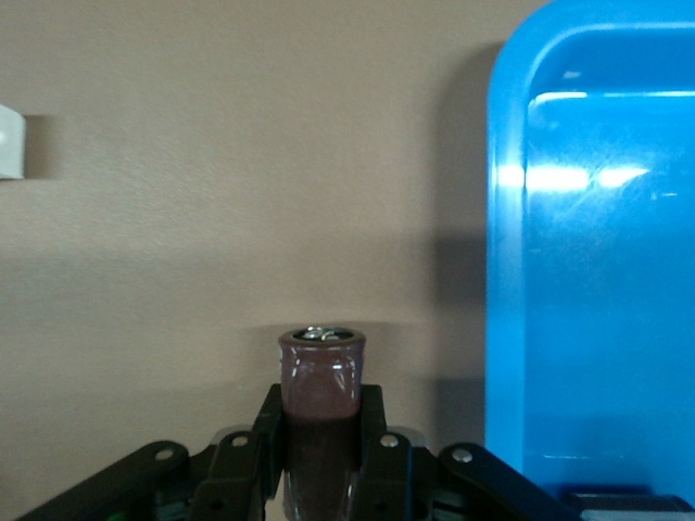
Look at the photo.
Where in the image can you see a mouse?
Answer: I can't find the mouse in this picture.
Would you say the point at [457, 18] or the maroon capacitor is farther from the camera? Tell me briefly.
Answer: Probably the point at [457, 18].
